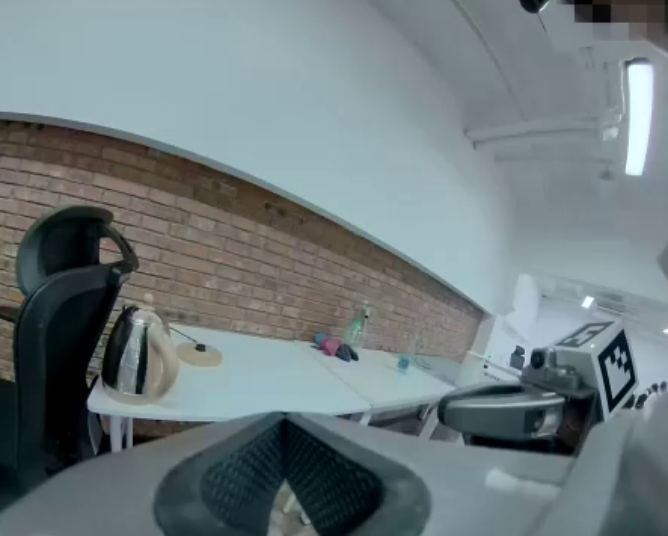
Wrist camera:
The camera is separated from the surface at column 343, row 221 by 3.8ft.
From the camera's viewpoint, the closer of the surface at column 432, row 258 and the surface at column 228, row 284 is the surface at column 228, row 284.
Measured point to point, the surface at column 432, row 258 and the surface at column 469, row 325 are 5.6ft apart.
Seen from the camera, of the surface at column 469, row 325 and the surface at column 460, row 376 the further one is the surface at column 469, row 325.
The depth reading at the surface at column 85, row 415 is 0.9ft.
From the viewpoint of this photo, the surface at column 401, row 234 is 4.8ft away.
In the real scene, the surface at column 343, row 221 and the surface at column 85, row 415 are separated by 4.1ft, point to point.
